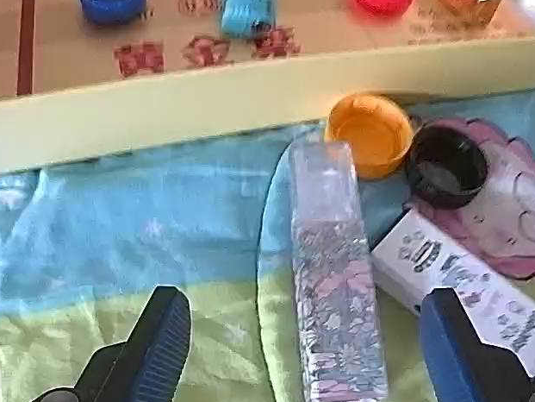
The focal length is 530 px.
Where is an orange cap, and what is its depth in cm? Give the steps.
Pixel: (369, 131)
Endpoints: (340, 98), (401, 164)
Size in the image = √((401 - 340)² + (164 - 98)²) = 90 px
True size ≈ 3.2 cm
Distance from the camera = focal length × true size / size in the image = 530 × 3.2 / 90 = 18.8 cm
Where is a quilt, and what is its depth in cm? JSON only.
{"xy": [61, 260], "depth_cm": 14.7}
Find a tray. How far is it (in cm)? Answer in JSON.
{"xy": [233, 109], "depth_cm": 17.7}
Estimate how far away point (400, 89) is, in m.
0.199
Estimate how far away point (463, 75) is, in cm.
20.5
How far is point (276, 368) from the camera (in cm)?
14.0
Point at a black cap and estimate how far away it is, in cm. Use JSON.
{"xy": [446, 166], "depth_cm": 18.7}
